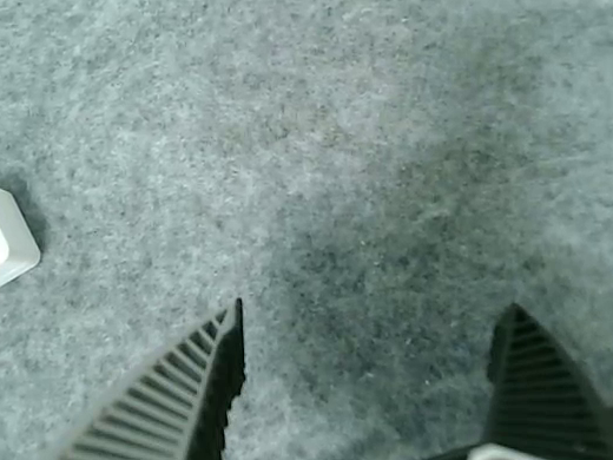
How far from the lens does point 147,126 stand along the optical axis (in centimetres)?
18.0

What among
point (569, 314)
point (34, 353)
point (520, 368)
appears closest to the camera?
point (520, 368)

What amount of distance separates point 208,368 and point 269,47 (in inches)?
4.72

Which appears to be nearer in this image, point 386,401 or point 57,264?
point 386,401

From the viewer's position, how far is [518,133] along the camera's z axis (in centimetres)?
16.0

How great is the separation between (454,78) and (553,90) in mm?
29

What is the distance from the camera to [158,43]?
0.187m

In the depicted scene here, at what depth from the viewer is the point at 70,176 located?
18.1 cm

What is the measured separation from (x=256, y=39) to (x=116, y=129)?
57 mm

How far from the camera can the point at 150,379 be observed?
94 mm

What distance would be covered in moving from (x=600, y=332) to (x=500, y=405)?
66mm

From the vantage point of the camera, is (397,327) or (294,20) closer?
(397,327)

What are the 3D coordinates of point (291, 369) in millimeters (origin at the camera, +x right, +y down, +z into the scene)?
(-4, 41, 156)

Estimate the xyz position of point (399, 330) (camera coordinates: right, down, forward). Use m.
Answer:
(0.027, 0.029, 0.153)

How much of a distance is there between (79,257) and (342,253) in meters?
0.087

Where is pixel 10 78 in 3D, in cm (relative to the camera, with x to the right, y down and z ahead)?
(-10.9, -5.6, 19.4)

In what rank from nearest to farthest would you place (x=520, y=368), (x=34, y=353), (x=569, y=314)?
1. (x=520, y=368)
2. (x=569, y=314)
3. (x=34, y=353)

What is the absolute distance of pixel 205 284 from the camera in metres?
0.166

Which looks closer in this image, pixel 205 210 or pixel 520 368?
pixel 520 368

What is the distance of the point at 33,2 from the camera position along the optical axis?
7.86 inches

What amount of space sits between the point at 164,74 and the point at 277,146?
5.0 cm

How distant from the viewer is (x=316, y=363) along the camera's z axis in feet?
0.508

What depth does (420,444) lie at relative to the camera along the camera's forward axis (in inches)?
5.75
